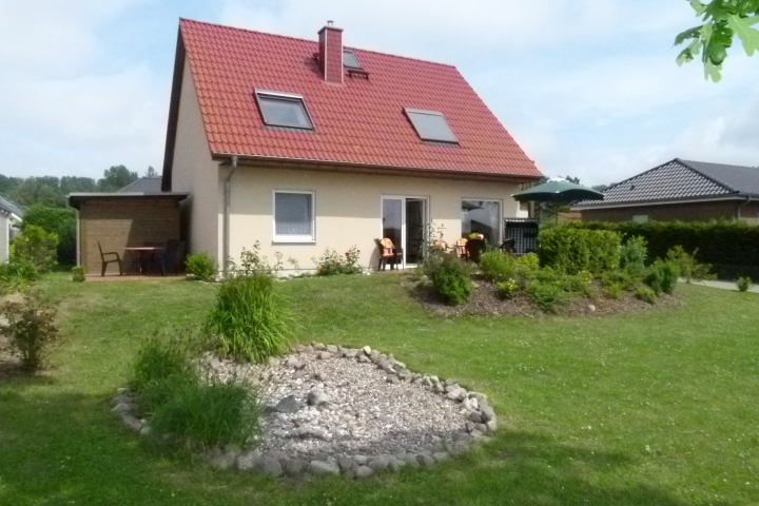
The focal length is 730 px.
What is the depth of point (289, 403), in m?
7.21
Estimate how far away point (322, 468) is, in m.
5.54
